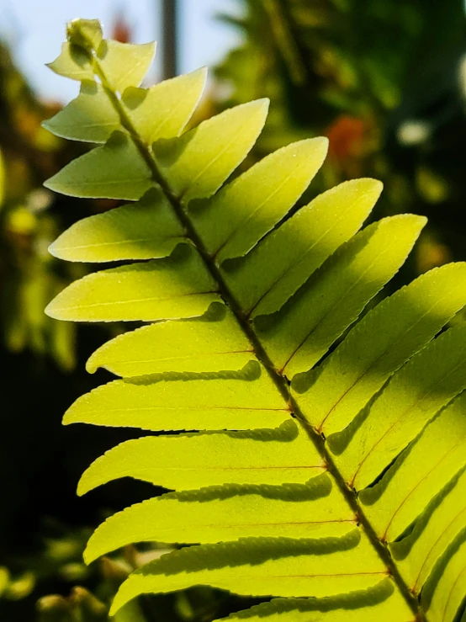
[request] gripper aperture needed for the yellow-green leaflet at (262, 569)?
[reply] 8 mm
[request] From end to end, how long is the yellow-green leaflet at (262, 569)?
[reply] 39 mm
